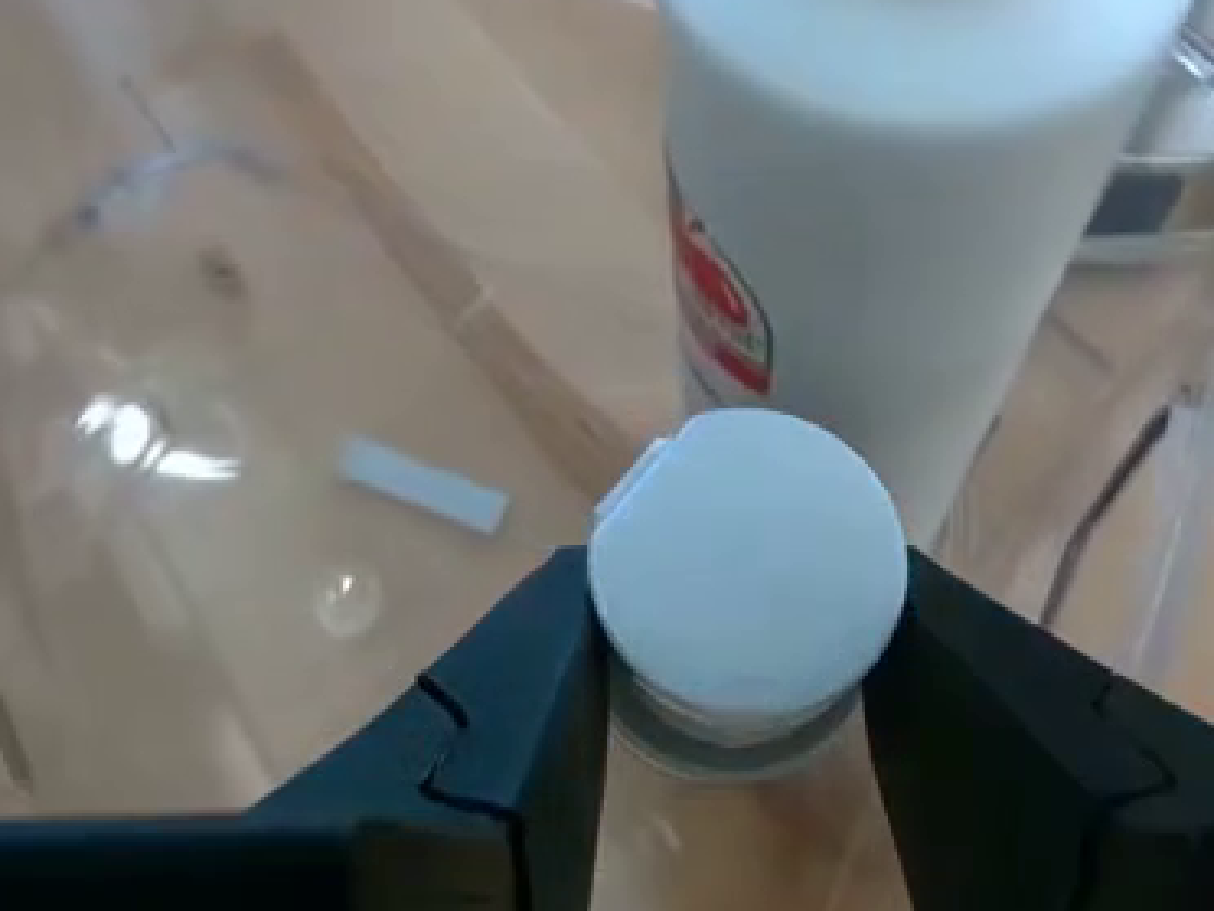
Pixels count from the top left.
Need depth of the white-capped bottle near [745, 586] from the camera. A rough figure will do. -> 9 cm
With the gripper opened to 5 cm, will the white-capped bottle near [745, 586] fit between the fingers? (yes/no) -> Yes
